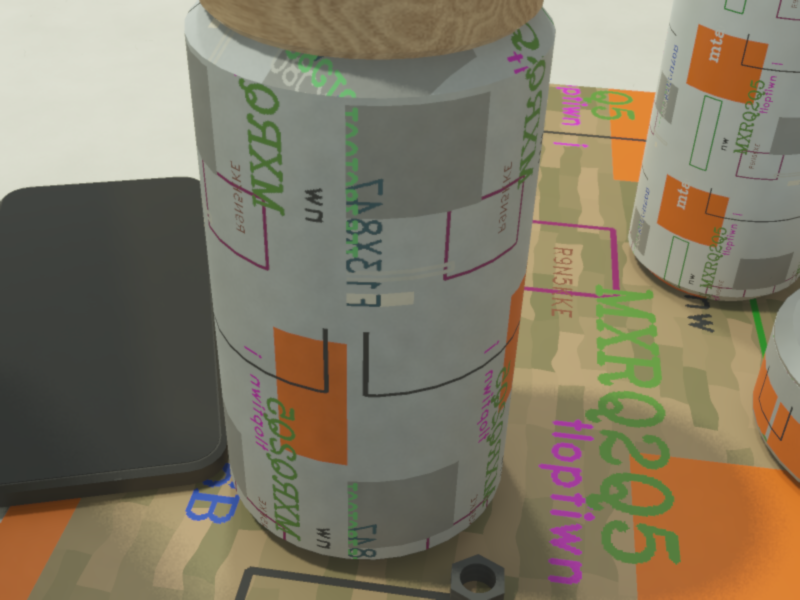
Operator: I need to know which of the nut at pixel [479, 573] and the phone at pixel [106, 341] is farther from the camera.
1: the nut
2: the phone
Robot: 2
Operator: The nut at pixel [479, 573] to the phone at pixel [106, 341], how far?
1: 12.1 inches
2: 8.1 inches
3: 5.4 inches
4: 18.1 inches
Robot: 3
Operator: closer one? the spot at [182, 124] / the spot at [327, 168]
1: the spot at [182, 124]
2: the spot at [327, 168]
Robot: 2
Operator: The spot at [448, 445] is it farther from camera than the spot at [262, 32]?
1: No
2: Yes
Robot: 2
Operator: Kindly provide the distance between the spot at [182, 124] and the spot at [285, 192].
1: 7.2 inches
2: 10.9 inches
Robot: 2
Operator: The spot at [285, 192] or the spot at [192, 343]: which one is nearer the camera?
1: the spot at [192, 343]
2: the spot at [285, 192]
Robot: 2
